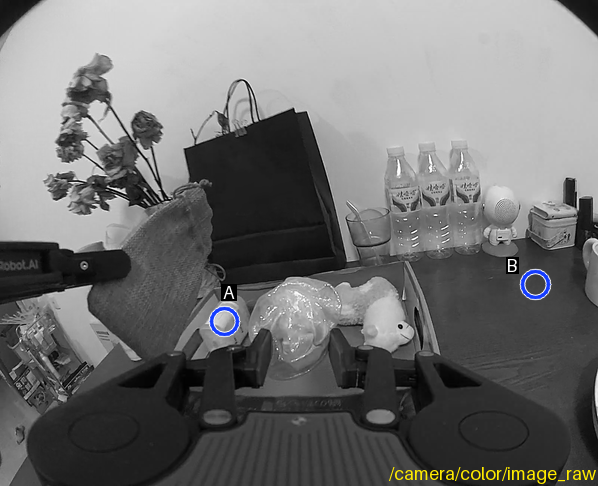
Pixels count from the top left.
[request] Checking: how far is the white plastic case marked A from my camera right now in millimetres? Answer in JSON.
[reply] {"value_mm": 385}
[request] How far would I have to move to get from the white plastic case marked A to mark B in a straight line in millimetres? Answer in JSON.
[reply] {"value_mm": 501}
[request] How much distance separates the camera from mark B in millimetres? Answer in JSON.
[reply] {"value_mm": 336}
